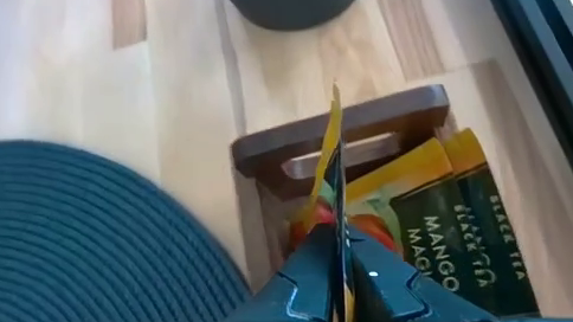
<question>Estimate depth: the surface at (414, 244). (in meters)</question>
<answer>It's roughly 0.107 m from the lens.</answer>
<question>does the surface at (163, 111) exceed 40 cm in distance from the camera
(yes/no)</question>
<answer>no</answer>
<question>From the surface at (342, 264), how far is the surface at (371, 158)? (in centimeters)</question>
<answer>5.5 cm or so.</answer>
